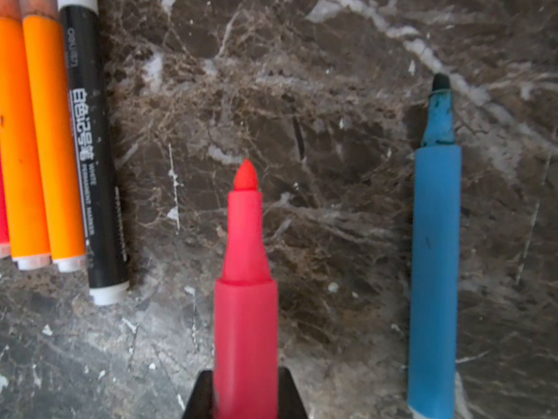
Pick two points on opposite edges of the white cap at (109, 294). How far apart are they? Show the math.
Real size: about 1.3 cm
Endpoints: (91, 298), (125, 291)
Size in the image = sqrt((125 - 91)^2 + (298 - 291)^2) = 35 px
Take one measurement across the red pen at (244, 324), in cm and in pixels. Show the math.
Real size: about 1.6 cm
Endpoints: (215, 325), (277, 324)
Size in the image = sqrt((277 - 215)^2 + (325 - 324)^2) = 62 px
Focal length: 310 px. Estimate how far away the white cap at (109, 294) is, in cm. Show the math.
Depth = focal length * real size / size in the image = 310 * 1.3 / 35 = 11.5 cm
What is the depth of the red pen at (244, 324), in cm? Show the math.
Depth = focal length * real size / size in the image = 310 * 1.6 / 62 = 8.0 cm
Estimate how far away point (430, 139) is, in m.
0.116
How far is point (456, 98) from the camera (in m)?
0.123
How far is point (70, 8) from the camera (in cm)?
12.7
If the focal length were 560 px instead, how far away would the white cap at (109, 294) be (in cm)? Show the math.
Depth = focal length * real size / size in the image = 560 * 1.3 / 35 = 20.8 cm
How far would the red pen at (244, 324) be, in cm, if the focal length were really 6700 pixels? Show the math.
Depth = focal length * real size / size in the image = 6700 * 1.6 / 62 = 172.9 cm
